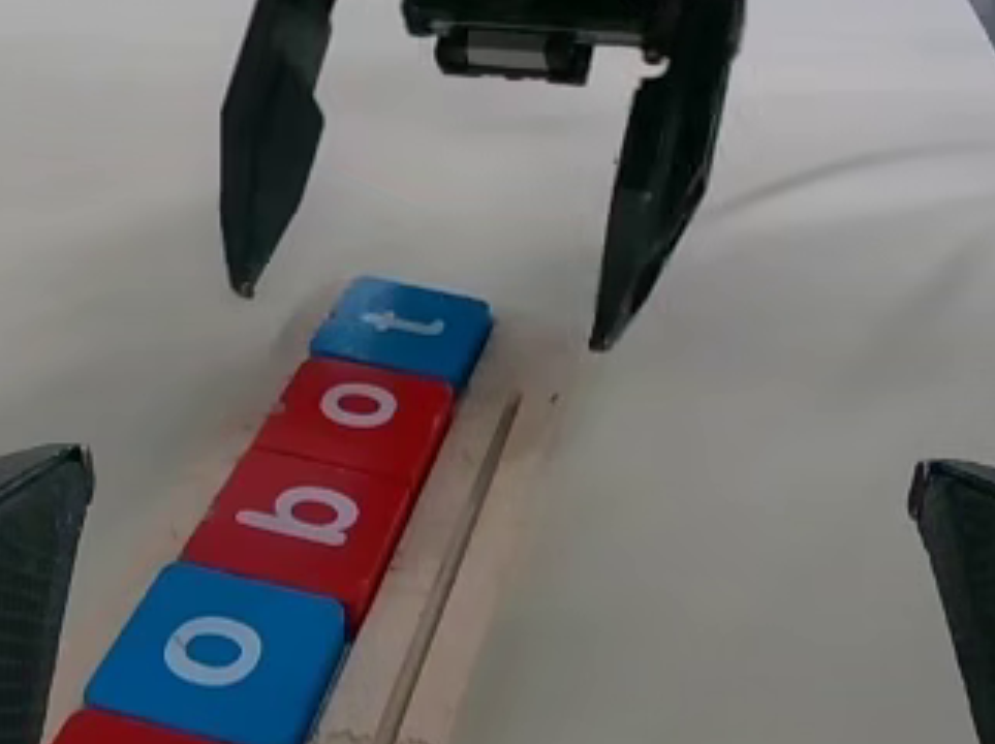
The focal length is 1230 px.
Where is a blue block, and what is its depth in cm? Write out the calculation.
Pixel: (221, 658)
Edges: (128, 624), (324, 690)
Span in pixels = sqrt((324 - 128)^2 + (690 - 624)^2) = 207 px
True span ≈ 2.9 cm
Distance from the camera = focal length * true span / span in pixels = 1230 * 2.9 / 207 = 17.2 cm
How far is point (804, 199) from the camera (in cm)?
33.1
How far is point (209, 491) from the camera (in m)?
0.229
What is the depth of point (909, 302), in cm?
29.0
